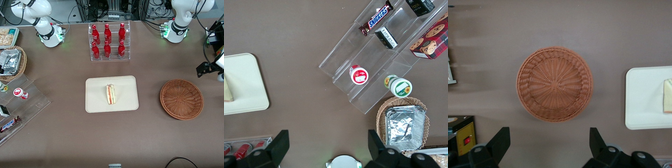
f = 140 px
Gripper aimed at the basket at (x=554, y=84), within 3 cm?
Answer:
yep
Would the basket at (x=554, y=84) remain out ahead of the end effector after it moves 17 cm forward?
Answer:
yep
